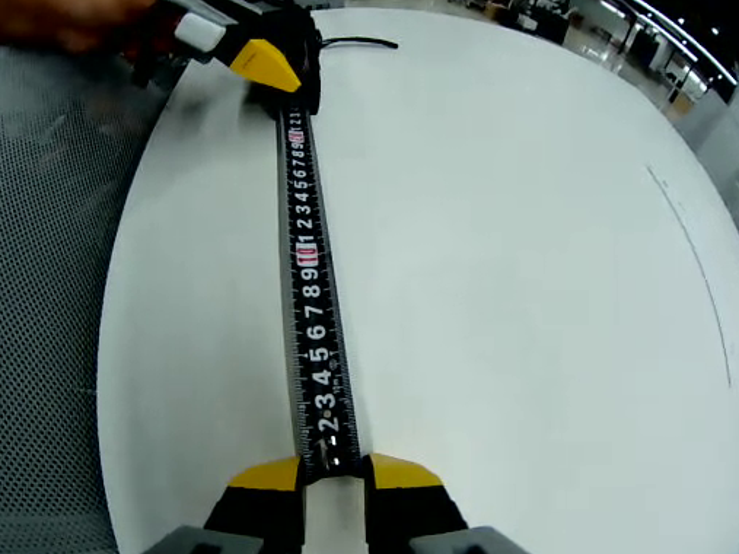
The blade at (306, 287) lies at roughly 0.138 m from the camera.
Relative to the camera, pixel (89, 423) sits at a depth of 0.106 m.
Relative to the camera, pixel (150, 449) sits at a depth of 0.108 m.
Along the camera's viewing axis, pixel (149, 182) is 0.187 m out.
